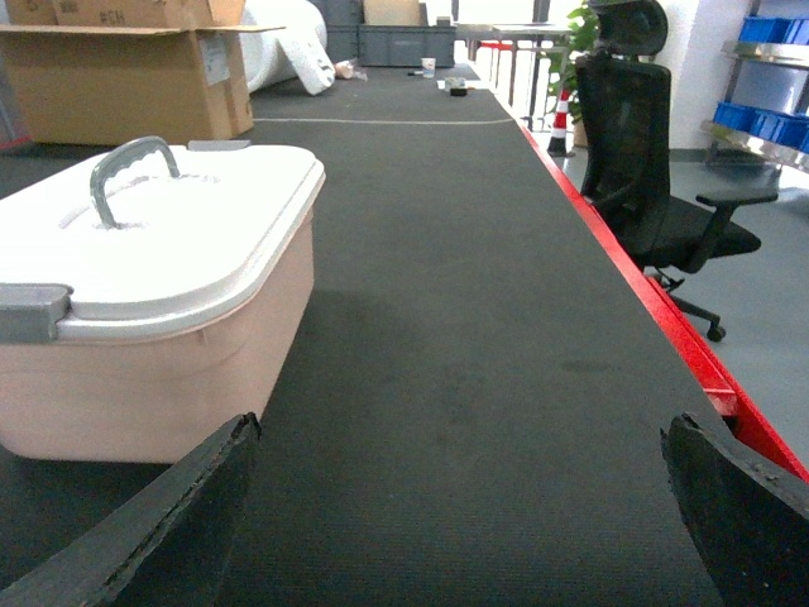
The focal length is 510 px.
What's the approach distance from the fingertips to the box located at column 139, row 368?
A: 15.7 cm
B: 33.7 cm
A
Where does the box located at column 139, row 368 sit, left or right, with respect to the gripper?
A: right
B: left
B
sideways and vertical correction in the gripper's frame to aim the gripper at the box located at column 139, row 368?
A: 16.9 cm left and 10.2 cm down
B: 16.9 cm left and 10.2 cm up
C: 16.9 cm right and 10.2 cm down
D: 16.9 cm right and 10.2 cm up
A
